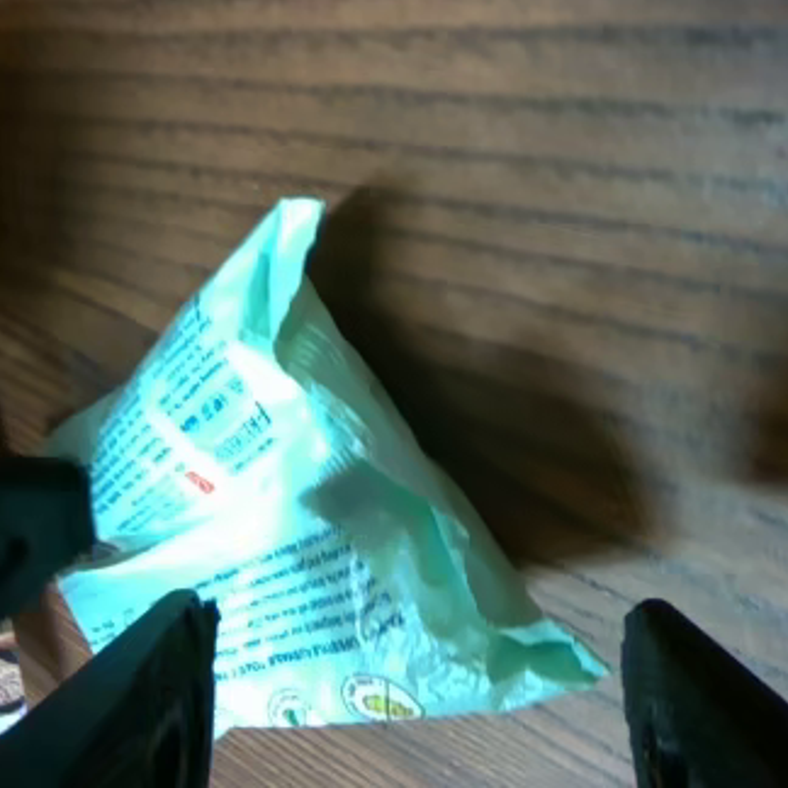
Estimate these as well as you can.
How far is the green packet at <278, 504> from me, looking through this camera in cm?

11.7

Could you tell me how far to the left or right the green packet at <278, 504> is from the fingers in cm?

left 2.4

